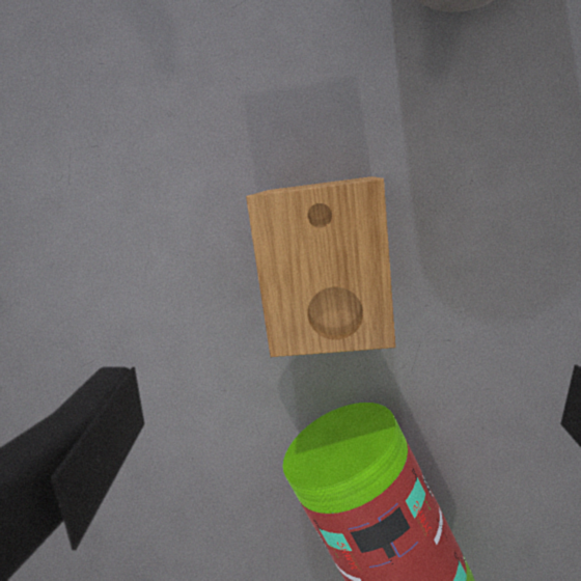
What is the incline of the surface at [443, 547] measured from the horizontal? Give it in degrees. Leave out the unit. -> 60
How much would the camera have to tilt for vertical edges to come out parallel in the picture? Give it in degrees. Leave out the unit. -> 73
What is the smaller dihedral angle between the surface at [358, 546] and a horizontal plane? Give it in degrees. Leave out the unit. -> 11
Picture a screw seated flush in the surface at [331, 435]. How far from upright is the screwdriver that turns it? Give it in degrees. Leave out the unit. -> 90
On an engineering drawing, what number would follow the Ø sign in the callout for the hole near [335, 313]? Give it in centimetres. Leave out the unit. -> 2
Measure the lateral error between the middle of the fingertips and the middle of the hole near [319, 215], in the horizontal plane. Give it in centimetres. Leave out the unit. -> 4
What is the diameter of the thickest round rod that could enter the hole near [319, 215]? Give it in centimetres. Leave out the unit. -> 1
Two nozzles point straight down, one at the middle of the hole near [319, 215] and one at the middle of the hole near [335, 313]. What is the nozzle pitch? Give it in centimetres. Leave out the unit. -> 4
